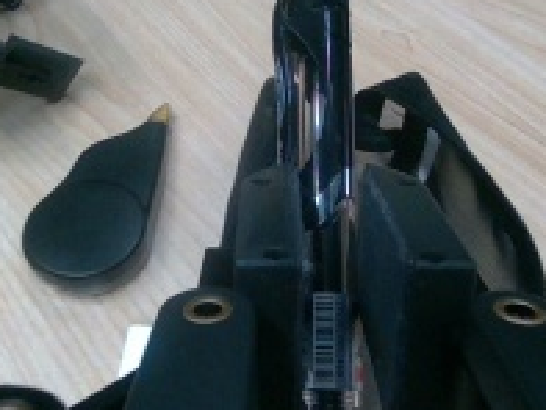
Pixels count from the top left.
(1) how far behind pixel (455, 331), depth-wise, is pixel (248, 6)?
1: 5.0 in
2: 1.1 in
3: 10.7 in
4: 2.4 in
Solution: 3: 10.7 in
(2) what is distance of pixel (367, 117) to the camera
1: 9.5 in
2: 4.3 in
3: 20.7 in
4: 45.4 in
Solution: 1: 9.5 in
(3) Check which of pixel (239, 31) and pixel (198, 173) is farther from the camera.
1: pixel (239, 31)
2: pixel (198, 173)
Solution: 1: pixel (239, 31)
(4) In terms of distance to the camera, which is greater: pixel (126, 234) or pixel (333, 198)?
1: pixel (333, 198)
2: pixel (126, 234)
Solution: 2: pixel (126, 234)
(5) Could you work out the distance between pixel (198, 173) and pixel (367, 117)?
1: 1.8 in
2: 1.1 in
3: 0.6 in
4: 3.2 in
Solution: 4: 3.2 in
